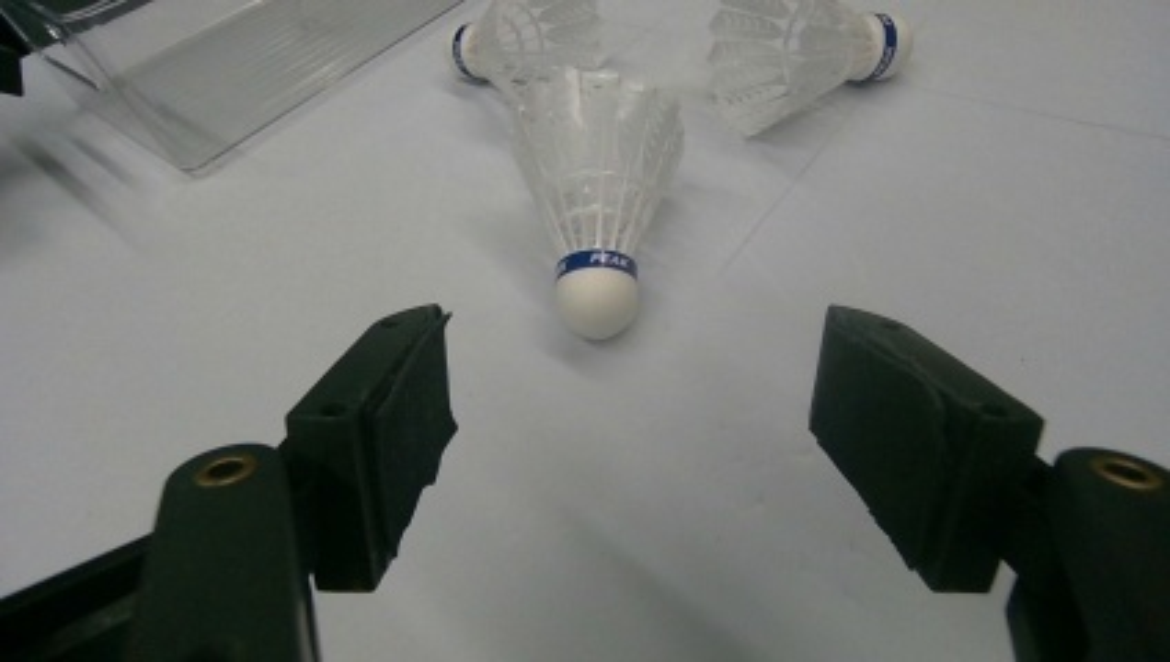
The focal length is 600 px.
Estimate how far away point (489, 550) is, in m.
0.157
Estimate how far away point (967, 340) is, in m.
0.176
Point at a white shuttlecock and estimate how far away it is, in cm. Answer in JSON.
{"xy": [798, 51], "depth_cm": 22.4}
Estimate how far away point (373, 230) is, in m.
0.246
